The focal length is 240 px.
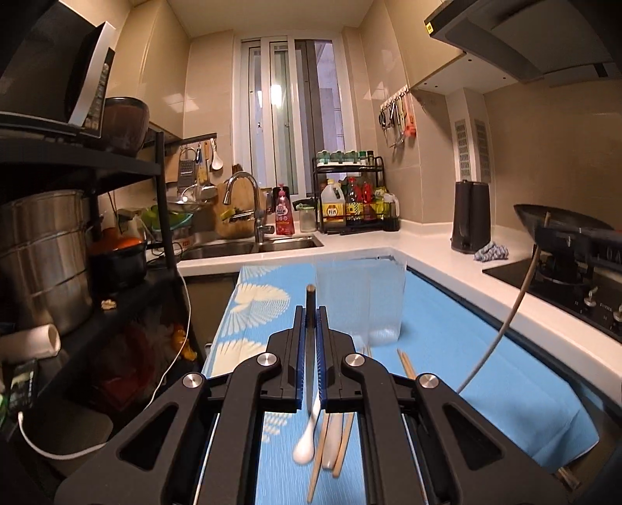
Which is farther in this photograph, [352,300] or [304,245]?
[304,245]

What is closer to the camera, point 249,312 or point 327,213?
point 249,312

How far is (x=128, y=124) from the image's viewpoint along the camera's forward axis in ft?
1.49

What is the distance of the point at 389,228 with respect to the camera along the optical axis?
3.998 feet

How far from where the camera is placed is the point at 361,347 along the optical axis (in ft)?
1.25

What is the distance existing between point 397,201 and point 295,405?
1.20 m

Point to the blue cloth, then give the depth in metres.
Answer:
(459, 341), 0.352 metres

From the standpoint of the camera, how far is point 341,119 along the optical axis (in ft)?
4.54

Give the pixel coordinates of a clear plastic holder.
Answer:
(360, 299)

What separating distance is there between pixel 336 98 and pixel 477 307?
59.42 inches

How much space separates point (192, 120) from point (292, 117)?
0.64 m

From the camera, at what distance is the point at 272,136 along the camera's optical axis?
138.9 cm

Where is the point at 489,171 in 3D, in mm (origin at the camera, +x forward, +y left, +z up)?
(843, -833, 381)

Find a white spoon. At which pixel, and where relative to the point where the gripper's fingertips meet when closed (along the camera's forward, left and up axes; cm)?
(307, 438), offset (7.7, 0.4, -17.2)

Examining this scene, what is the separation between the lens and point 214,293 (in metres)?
0.84

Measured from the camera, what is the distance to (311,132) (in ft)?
4.60

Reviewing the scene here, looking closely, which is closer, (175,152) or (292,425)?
(292,425)

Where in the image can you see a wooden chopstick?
(309, 299)

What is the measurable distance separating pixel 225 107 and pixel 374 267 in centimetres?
140.3

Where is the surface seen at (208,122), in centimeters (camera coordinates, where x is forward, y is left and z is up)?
(121.0, 62.7, 79.4)

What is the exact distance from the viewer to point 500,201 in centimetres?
85.1
